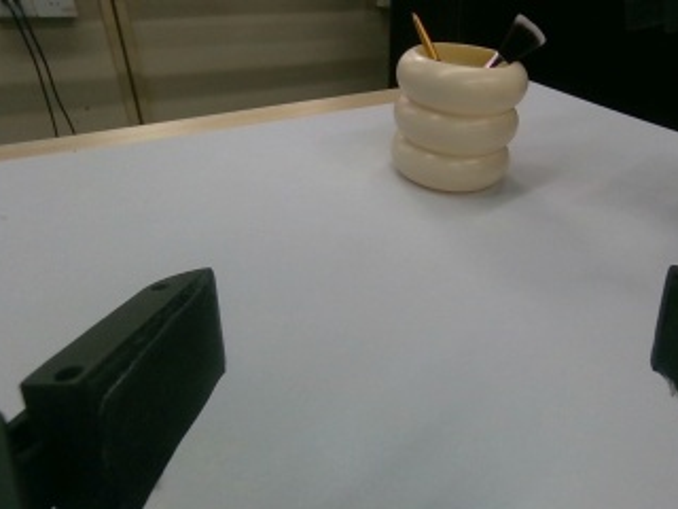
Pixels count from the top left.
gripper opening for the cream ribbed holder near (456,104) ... 0.10 metres
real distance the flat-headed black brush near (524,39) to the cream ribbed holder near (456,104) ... 0.08 metres
